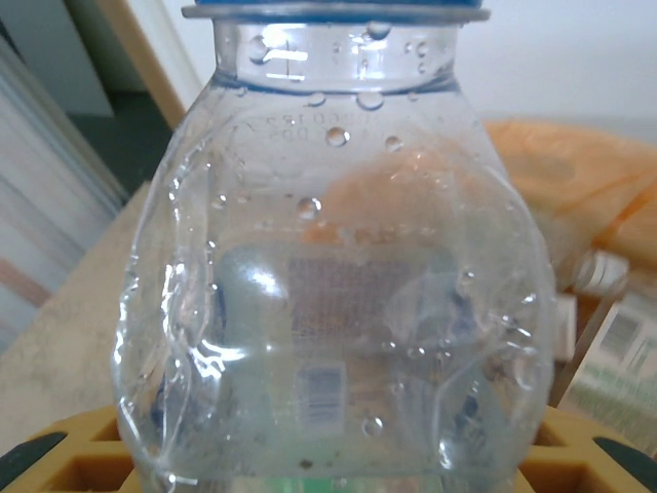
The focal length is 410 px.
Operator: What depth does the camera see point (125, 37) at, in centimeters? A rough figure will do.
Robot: 62
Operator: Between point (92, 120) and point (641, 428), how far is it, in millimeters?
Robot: 3394
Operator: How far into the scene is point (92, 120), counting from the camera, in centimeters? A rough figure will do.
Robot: 289
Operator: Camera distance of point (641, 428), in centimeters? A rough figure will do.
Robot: 24
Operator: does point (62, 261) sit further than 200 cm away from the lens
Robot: No.
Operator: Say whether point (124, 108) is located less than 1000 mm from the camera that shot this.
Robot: No.
